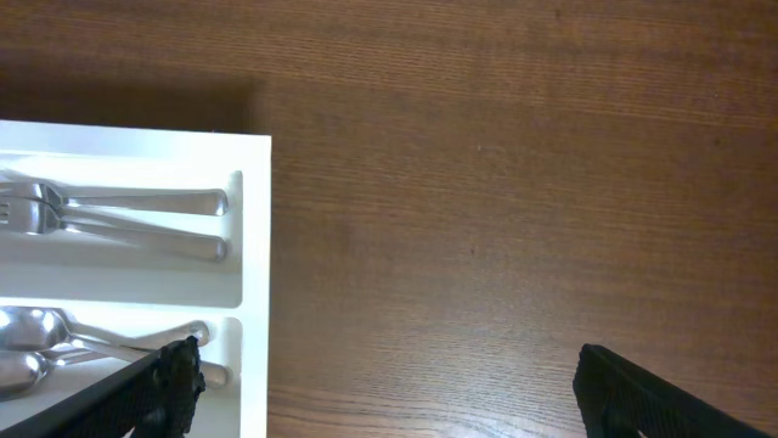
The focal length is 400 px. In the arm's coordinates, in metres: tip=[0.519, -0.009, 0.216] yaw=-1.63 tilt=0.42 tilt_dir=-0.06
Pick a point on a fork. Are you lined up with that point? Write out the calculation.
Fork: pixel (28, 217)
Spot straight below the gripper: (386, 260)
Offset right in the image: about -0.271 m
Offset up in the image: about 0.033 m
Image right, in the arm's axes = (cos(yaw), sin(yaw)) = (cos(-1.63), sin(-1.63)) = (-0.059, -0.998)
Image up, in the arm's axes = (-sin(yaw), cos(yaw)) = (0.998, -0.059)
Move = offset right * image right + offset up * image up = -0.271 * (-0.059, -0.998) + 0.033 * (0.998, -0.059) = (0.049, 0.269) m
Goal = tip + move = (0.519, -0.009) + (0.049, 0.269) = (0.568, 0.260) m
Distance to move = sqrt(0.049^2 + 0.269^2) = 0.273 m
Lined up (within 0.02 m)? 0.273 >= 0.02, so no
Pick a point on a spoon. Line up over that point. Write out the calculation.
Spoon: pixel (33, 327)
Spot straight below the gripper: (386, 260)
Offset right in the image: about -0.270 m
Offset up in the image: about -0.051 m
Image right, in the arm's axes = (cos(yaw), sin(yaw)) = (cos(-1.63), sin(-1.63)) = (-0.059, -0.998)
Image up, in the arm's axes = (-sin(yaw), cos(yaw)) = (0.998, -0.059)
Move = offset right * image right + offset up * image up = -0.270 * (-0.059, -0.998) + (-0.051) * (0.998, -0.059) = (-0.035, 0.272) m
Goal = tip + move = (0.519, -0.009) + (-0.035, 0.272) = (0.484, 0.263) m
Distance to move = sqrt((-0.035)^2 + 0.272^2) = 0.274 m
Lined up before moving (within 0.02 m)? 0.274 >= 0.02, so no
